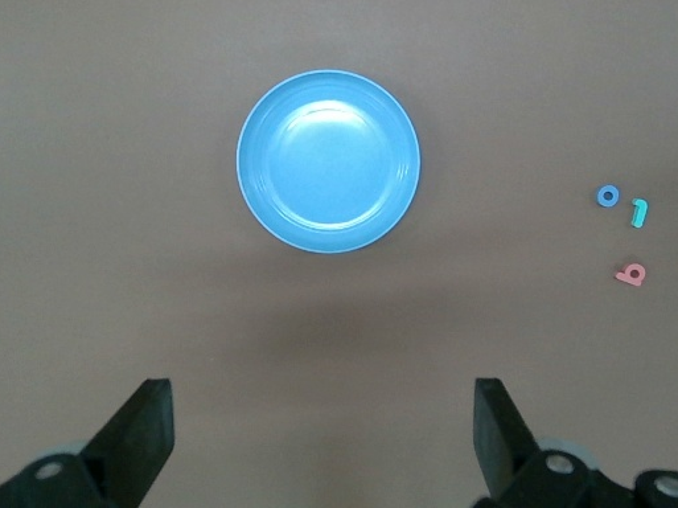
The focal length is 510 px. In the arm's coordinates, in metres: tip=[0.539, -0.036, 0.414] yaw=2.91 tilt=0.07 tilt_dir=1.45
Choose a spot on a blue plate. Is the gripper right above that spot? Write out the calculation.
Blue plate: at (328, 160)
Going straight down, the gripper lands at: (345, 194)
Error right in the picture ≈ -0.018 m
Error up in the picture ≈ 0.039 m
Picture right, in the arm's axes = (cos(yaw), sin(yaw)) = (cos(2.91), sin(2.91)) = (-0.973, 0.230)
Picture up, in the arm's axes = (-sin(yaw), cos(yaw)) = (-0.230, -0.973)
Move = error right × picture right + error up × picture up = -0.018 × (-0.973, 0.230) + 0.039 × (-0.230, -0.973) = (0.009, -0.042) m
New position = tip + move = (0.539, -0.036) + (0.009, -0.042) = (0.548, -0.078) m
Distance to move = √(0.009² + (-0.042)²) = 0.043 m
Lined up (within 0.02 m)? 0.043 ≥ 0.02, so no
